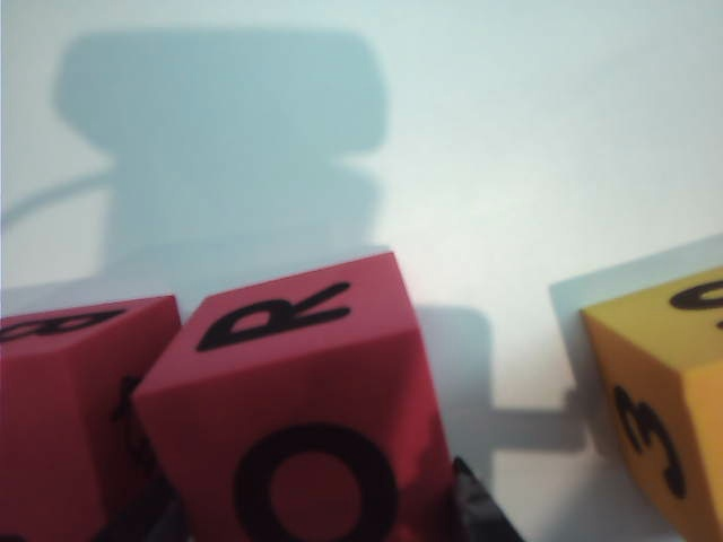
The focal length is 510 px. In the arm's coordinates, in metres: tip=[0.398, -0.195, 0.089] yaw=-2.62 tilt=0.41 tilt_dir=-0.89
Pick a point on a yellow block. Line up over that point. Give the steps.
Yellow block: pixel (656, 338)
Going straight down, the gripper lands at: (321, 477)
Error right in the image ≈ 0.066 m
Error up in the image ≈ 0.024 m
Image right, in the arm's axes = (cos(yaw), sin(yaw)) = (cos(-2.62), sin(-2.62)) = (-0.867, -0.498)
Image up, in the arm's axes = (-sin(yaw), cos(yaw)) = (0.498, -0.867)
Move = error right × image right + error up × image up = 0.066 × (-0.867, -0.498) + 0.024 × (0.498, -0.867) = (-0.045, -0.054) m
Goal = tip + move = (0.398, -0.195) + (-0.045, -0.054) = (0.353, -0.249) m
Distance to move = √((-0.045)² + (-0.054)²) = 0.070 m
Lined up to begin with (within 0.02 m)? 0.070 ≥ 0.02, so no
